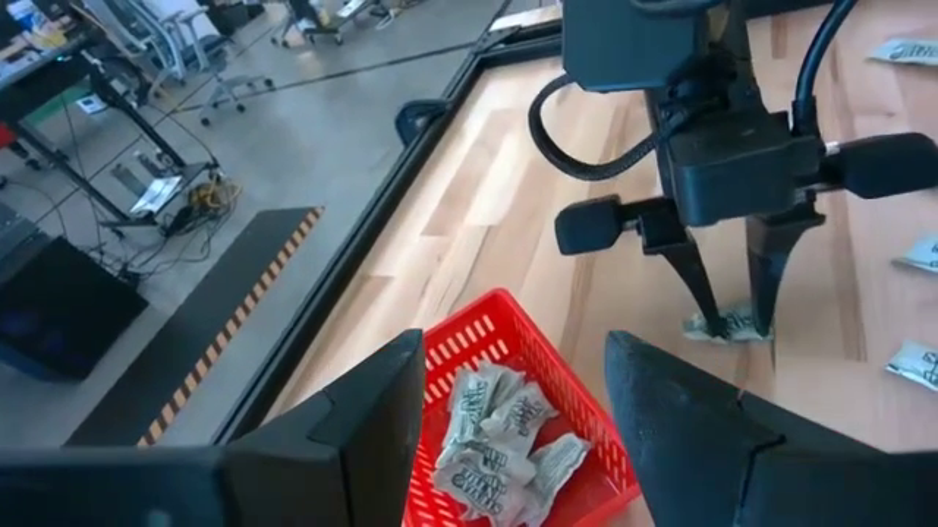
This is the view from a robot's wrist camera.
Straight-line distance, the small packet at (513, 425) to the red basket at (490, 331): 0.07 m.
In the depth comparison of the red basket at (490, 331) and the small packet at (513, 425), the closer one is the small packet.
